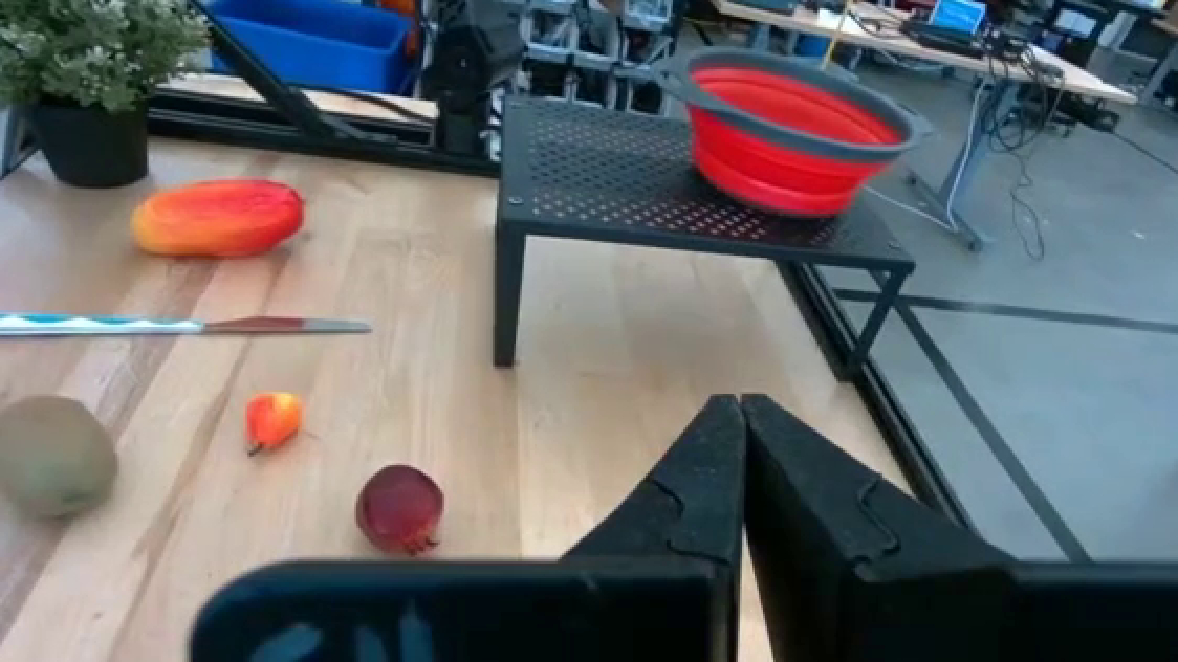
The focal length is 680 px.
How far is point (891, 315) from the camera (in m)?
2.398
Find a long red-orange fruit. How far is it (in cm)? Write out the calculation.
Position in the image: (208, 218)
Edges: (217, 181), (217, 256)
Apparent span = 256 - 181 = 75 px
Actual span ≈ 5.9 cm
Depth = focal length · actual span / apparent span = 680 · 5.9 / 75 = 53.5 cm
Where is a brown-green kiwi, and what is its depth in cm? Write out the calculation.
Position in the image: (53, 445)
Edges: (56, 396), (56, 516)
Apparent span = 516 - 396 = 120 px
Actual span ≈ 6.2 cm
Depth = focal length · actual span / apparent span = 680 · 6.2 / 120 = 35.1 cm
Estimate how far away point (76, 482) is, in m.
0.345
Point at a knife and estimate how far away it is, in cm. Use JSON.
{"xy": [17, 323], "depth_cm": 43.8}
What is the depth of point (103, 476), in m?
0.356
